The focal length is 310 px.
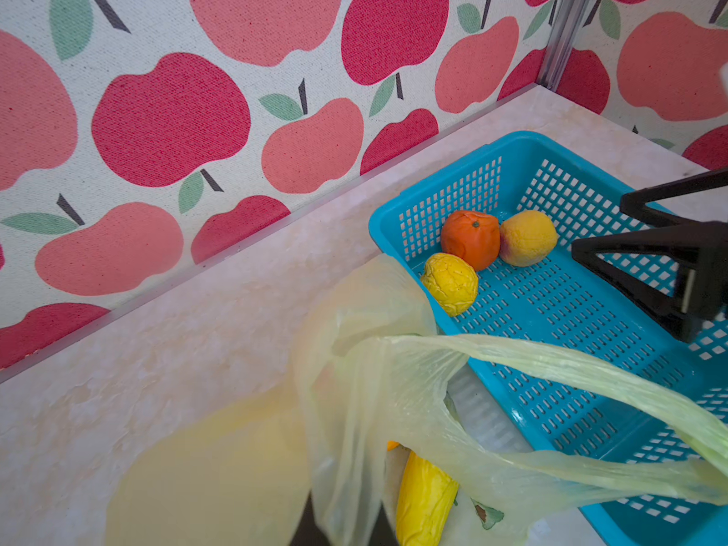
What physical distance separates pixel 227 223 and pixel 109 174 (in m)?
0.169

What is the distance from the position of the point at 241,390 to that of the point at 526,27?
74.8cm

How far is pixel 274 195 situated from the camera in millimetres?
514

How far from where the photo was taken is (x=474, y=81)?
59.4cm

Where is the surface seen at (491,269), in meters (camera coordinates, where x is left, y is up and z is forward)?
(-0.174, 0.005, 0.434)

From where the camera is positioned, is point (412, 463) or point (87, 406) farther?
point (87, 406)

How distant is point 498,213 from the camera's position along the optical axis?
0.474m

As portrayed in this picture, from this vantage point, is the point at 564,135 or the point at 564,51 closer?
the point at 564,135

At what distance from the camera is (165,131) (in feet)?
1.210

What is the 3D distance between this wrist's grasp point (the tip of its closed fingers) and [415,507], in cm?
24.0

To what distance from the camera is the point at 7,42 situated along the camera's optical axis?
0.835 feet

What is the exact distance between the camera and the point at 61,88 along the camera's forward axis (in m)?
0.292

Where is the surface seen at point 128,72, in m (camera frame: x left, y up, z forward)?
(0.259, 0.206, 0.314)

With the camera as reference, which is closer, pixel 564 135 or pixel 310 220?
pixel 310 220

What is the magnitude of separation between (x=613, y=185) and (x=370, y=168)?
368 mm

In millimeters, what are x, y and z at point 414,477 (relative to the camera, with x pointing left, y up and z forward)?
(-46, -177, 292)

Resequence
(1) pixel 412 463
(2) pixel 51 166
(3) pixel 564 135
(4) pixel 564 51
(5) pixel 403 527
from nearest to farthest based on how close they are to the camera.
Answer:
(5) pixel 403 527
(1) pixel 412 463
(2) pixel 51 166
(3) pixel 564 135
(4) pixel 564 51

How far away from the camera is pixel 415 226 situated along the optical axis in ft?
1.338

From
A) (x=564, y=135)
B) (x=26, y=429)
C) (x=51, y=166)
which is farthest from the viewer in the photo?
(x=564, y=135)

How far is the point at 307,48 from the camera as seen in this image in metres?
0.400

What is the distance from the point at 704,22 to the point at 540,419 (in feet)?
1.922

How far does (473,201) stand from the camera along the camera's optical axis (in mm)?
440

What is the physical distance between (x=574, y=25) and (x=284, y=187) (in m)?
0.613

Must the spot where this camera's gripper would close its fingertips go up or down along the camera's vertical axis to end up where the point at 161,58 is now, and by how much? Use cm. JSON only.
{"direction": "up", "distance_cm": 27.4}

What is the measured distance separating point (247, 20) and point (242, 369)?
0.399 m

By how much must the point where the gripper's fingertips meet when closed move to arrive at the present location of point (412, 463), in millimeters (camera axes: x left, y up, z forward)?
(-53, -122, 206)

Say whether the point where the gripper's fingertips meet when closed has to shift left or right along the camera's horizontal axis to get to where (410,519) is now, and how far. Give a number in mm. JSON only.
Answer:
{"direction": "right", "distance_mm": 47}
